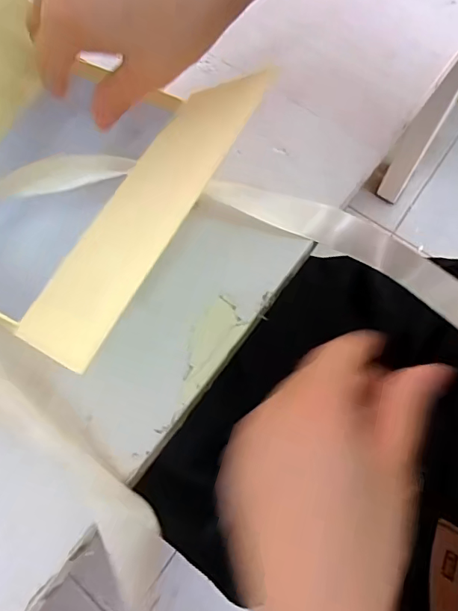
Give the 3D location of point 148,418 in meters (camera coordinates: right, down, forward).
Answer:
(-0.043, 0.057, 0.271)

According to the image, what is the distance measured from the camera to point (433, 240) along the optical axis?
113.9 centimetres

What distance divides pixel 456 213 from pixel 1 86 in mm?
1120

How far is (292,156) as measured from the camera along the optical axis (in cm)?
31.4

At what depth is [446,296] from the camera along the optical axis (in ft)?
1.04

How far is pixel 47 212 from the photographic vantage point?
306mm

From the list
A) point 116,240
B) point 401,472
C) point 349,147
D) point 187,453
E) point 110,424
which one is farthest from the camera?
point 187,453

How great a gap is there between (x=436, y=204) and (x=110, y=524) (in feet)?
3.64

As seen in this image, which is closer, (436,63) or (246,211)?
(246,211)

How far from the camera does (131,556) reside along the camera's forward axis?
24.5cm

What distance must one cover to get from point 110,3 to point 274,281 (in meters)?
0.17

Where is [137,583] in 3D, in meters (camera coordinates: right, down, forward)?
(-0.040, 0.120, 0.240)

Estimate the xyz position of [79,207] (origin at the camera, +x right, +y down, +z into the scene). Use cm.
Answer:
(-9.6, -6.6, 30.3)

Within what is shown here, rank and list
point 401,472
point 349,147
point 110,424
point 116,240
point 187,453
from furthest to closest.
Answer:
point 187,453, point 349,147, point 110,424, point 116,240, point 401,472

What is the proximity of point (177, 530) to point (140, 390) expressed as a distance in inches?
8.55

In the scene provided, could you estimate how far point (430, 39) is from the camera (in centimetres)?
34.1

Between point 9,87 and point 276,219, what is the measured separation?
0.18 m

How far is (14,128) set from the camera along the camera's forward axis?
0.932 ft

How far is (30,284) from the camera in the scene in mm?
289

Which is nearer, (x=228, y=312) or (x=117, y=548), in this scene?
(x=117, y=548)

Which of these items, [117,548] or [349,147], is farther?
[349,147]

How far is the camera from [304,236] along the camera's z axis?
0.29 meters

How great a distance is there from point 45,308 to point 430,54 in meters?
0.33
